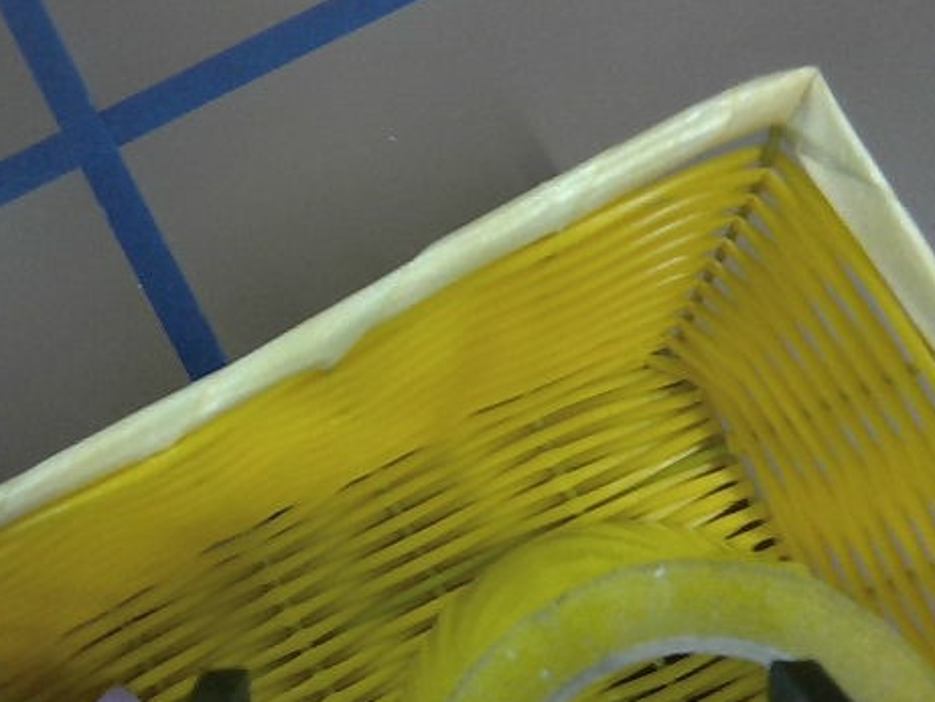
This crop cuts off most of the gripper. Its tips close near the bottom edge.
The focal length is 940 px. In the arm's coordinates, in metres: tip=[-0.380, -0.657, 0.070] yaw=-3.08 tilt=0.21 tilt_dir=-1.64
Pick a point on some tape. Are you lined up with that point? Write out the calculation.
Tape: pixel (585, 605)
Going straight down, the gripper lands at: (503, 693)
Gap right in the picture ≈ 0.015 m
Gap up in the picture ≈ 0.015 m
Picture right, in the arm's axes = (cos(yaw), sin(yaw)) = (cos(-3.08), sin(-3.08)) = (-0.998, -0.062)
Picture up, in the arm's axes = (-sin(yaw), cos(yaw)) = (0.062, -0.998)
Move = gap right × picture right + gap up × picture up = 0.015 × (-0.998, -0.062) + 0.015 × (0.062, -0.998) = (-0.014, -0.016) m
New position = tip + move = (-0.380, -0.657) + (-0.014, -0.016) = (-0.394, -0.673) m
Length of the move = √((-0.014)² + (-0.016)²) = 0.021 m
Lined up (within 0.02 m)? 0.021 ≥ 0.02, so no
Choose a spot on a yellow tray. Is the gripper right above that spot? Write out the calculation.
Yellow tray: pixel (706, 337)
Going straight down, the gripper lands at: (503, 693)
Gap right in the picture ≈ 0.052 m
Gap up in the picture ≈ 0.068 m
Picture right, in the arm's axes = (cos(yaw), sin(yaw)) = (cos(-3.08), sin(-3.08)) = (-0.998, -0.062)
Picture up, in the arm's axes = (-sin(yaw), cos(yaw)) = (0.062, -0.998)
Move = gap right × picture right + gap up × picture up = 0.052 × (-0.998, -0.062) + 0.068 × (0.062, -0.998) = (-0.048, -0.071) m
New position = tip + move = (-0.380, -0.657) + (-0.048, -0.071) = (-0.428, -0.728) m
Length of the move = √((-0.048)² + (-0.071)²) = 0.086 m
Lined up (within 0.02 m)? 0.086 ≥ 0.02, so no
